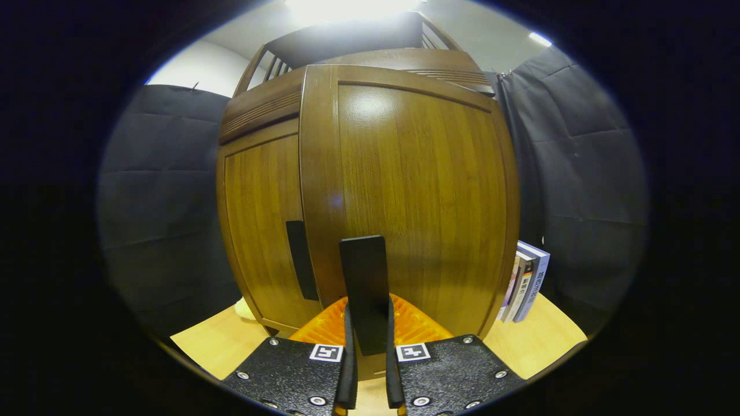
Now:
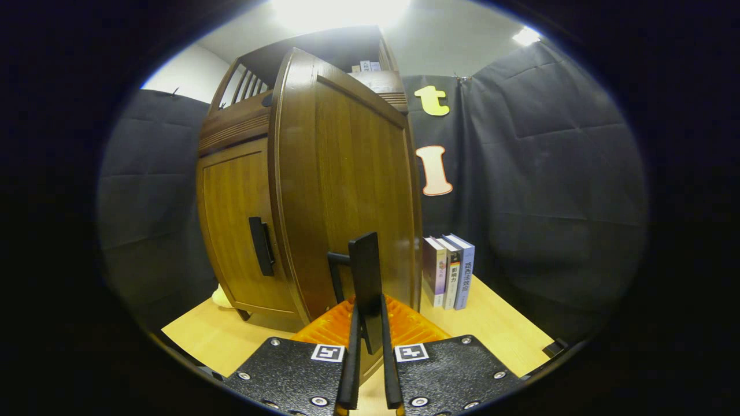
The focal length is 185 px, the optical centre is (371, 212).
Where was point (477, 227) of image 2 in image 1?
[531, 232]
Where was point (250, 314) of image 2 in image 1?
[280, 326]
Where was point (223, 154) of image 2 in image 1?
[254, 140]
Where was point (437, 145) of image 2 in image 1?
hidden
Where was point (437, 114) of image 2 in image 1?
hidden
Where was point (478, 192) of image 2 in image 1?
[533, 194]
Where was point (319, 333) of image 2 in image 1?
on the gripper
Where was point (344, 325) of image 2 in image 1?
on the gripper
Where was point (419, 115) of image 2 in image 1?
hidden
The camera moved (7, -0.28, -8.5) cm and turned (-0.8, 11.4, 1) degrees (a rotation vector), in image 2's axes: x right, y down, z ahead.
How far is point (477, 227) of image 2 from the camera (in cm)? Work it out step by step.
Same point in image 1: (531, 232)
Lens distortion: too large to triangulate
Estimated depth ≈ 89.3 cm
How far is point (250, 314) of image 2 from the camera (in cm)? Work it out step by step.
Same point in image 1: (280, 326)
Lens distortion: too large to triangulate
Estimated depth ≈ 44.5 cm
